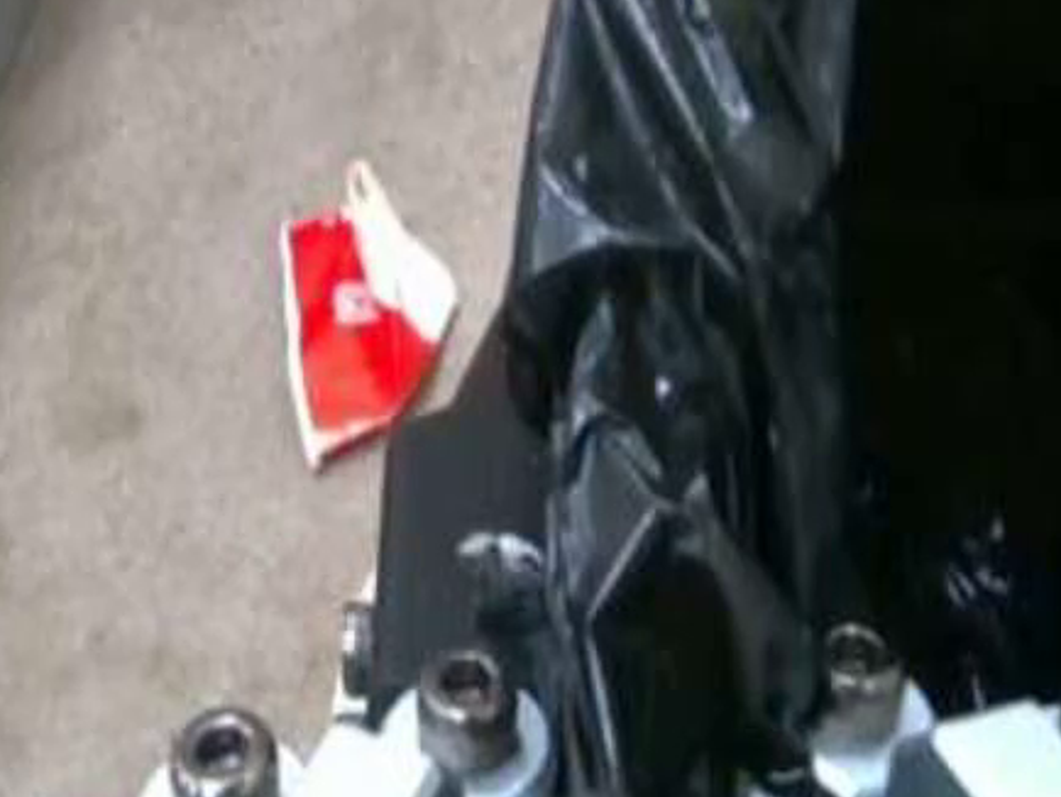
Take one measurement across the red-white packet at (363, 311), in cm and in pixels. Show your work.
Physical size ~ 9.6 cm
Opposite edges: (287, 317), (453, 305)
Apparent size = sqrt((453 - 287)**2 + (317 - 305)**2) = 166 px
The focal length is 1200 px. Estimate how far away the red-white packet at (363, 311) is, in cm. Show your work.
Depth = focal length * physical size / apparent size = 1200 * 9.6 / 166 = 69.4 cm
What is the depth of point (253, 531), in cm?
63.2
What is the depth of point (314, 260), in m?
0.721
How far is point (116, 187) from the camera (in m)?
0.838
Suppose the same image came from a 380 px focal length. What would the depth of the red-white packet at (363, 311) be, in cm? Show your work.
Depth = focal length * physical size / apparent size = 380 * 9.6 / 166 = 22.0 cm
